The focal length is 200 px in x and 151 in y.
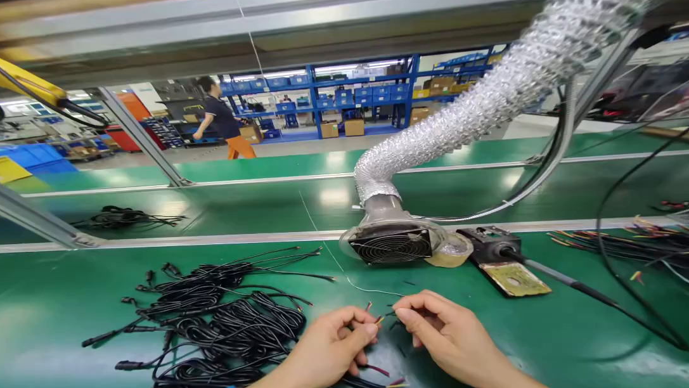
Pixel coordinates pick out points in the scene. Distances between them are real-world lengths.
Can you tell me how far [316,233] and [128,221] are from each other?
66.0cm

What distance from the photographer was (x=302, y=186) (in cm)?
87.9

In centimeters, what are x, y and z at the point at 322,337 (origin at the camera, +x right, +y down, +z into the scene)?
(-2.4, 21.2, 20.0)

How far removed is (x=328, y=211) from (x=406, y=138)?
0.68 m

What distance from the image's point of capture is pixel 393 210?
0.40 m

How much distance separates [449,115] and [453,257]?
1.005 feet

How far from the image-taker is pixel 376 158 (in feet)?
1.29

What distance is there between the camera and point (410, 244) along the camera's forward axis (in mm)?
317

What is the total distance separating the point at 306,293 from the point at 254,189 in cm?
62.4

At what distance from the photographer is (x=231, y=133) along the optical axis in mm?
2372

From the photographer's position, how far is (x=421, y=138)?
32.5 cm

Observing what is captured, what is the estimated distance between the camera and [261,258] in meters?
0.40

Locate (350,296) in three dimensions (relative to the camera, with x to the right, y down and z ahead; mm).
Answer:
(11, 236, 323)

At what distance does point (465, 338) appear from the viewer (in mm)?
185

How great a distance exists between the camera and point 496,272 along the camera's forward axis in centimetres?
34.9

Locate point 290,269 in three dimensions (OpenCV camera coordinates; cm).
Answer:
(-11.0, 20.3, 37.9)
